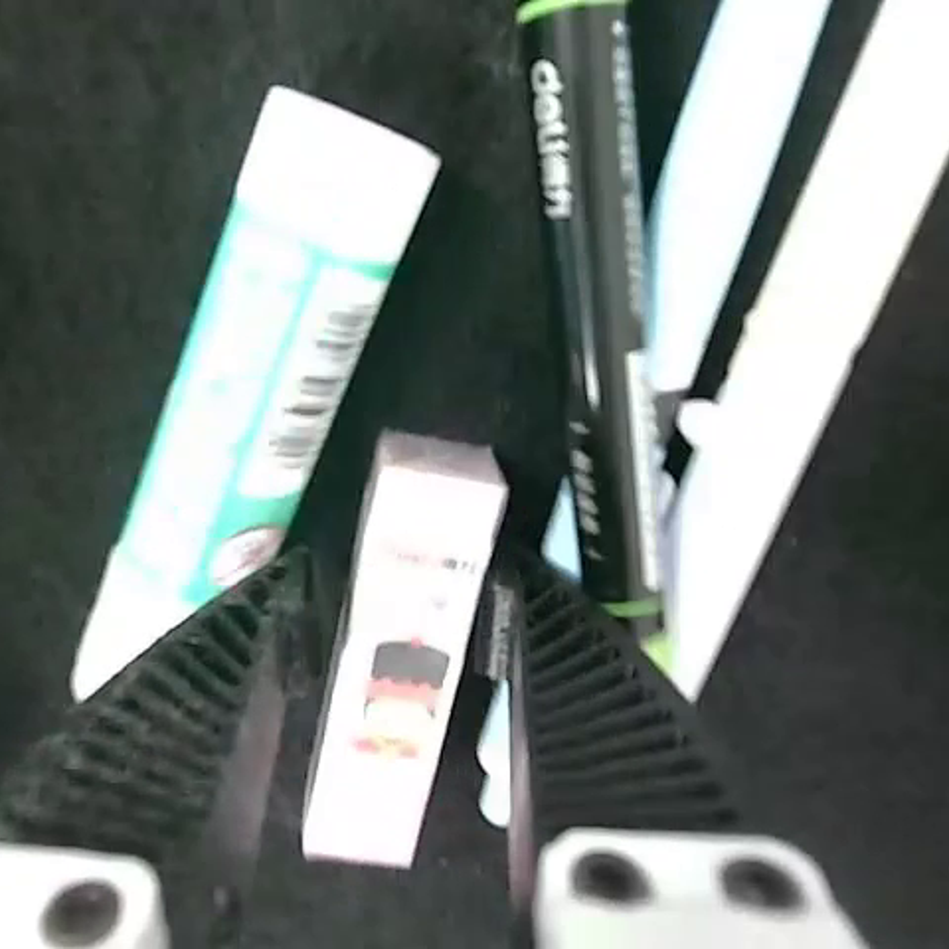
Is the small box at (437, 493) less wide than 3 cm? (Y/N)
Y
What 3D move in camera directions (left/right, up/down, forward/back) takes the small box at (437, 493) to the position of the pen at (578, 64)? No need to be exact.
1 cm right, 5 cm up, 1 cm back
